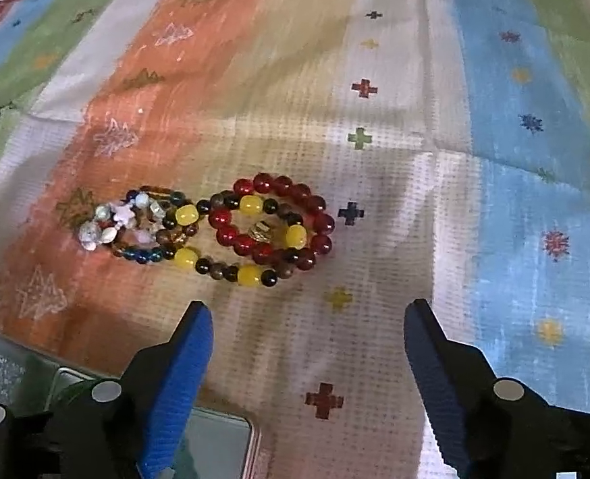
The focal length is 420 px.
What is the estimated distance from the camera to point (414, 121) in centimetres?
28.6

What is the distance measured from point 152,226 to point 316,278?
0.359ft

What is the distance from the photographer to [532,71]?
0.318m

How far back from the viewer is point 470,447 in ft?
0.226

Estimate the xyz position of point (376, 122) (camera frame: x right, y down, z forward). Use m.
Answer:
(0.058, -0.084, 0.287)

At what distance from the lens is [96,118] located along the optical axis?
30.9 cm

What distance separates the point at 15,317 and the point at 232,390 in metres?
0.154

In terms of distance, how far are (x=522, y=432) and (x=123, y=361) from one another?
8.50 inches

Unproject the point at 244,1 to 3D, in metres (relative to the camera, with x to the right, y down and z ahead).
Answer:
(-0.055, -0.244, 0.375)

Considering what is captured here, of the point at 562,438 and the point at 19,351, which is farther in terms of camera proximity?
the point at 19,351

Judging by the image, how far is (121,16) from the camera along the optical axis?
14.79 inches

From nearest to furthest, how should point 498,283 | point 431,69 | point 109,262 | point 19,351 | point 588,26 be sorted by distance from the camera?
1. point 19,351
2. point 498,283
3. point 109,262
4. point 431,69
5. point 588,26

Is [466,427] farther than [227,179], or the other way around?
[227,179]

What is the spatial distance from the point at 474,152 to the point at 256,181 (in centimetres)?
15.5

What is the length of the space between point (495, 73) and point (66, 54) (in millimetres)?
421

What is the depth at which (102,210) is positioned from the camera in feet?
0.854

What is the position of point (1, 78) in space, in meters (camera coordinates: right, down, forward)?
(-0.326, -0.169, 0.347)

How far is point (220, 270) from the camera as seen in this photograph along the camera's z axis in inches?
9.48

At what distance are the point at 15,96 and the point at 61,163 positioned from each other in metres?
0.128

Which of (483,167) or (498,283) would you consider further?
(483,167)

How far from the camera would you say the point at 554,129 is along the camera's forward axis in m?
0.285

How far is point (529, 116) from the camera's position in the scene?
0.958 feet

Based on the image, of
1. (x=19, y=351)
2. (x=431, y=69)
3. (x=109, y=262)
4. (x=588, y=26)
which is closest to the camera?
(x=19, y=351)
